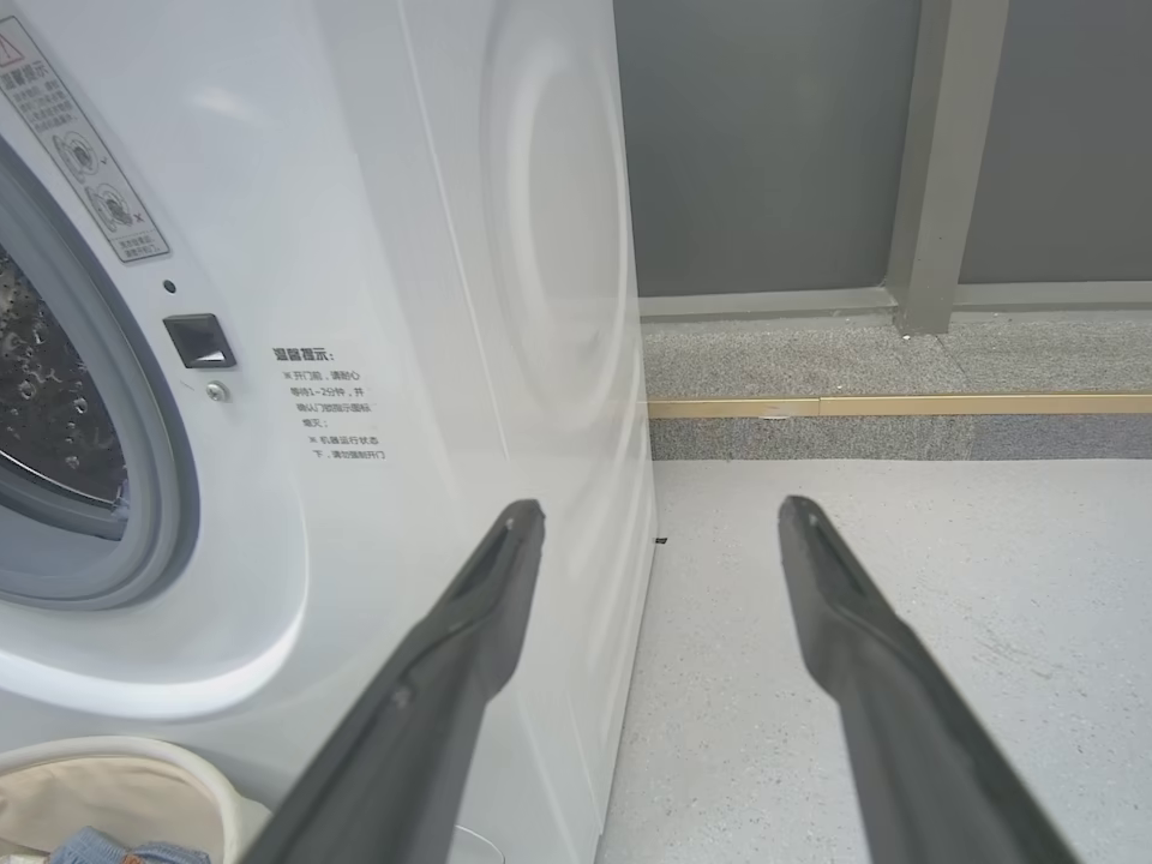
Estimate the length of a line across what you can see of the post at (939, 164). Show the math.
True span ≈ 12.3 cm
Opposite edges: (902, 160), (979, 170)
Span in the image = √((979 − 902)² + (170 − 160)²) = 78 px
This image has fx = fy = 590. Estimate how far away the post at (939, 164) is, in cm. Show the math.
Distance from the camera = focal length × true span / span in the image = 590 × 12.3 / 78 = 93.0 cm
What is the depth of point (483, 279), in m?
0.26
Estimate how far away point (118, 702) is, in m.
0.37
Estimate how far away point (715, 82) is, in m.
0.97
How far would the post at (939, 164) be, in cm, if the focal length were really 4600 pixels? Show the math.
Distance from the camera = focal length × true span / span in the image = 4600 × 12.3 / 78 = 725.4 cm
